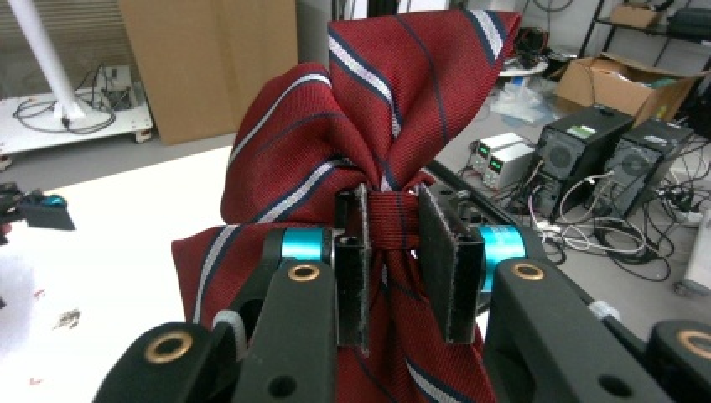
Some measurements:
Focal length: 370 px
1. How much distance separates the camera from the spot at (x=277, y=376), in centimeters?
4.7
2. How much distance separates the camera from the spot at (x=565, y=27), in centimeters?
274.9
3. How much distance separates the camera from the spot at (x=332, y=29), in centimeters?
11.7
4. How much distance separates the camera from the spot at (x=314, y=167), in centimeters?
11.8
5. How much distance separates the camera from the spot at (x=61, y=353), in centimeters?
29.9
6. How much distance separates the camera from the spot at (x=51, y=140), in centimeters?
163.1
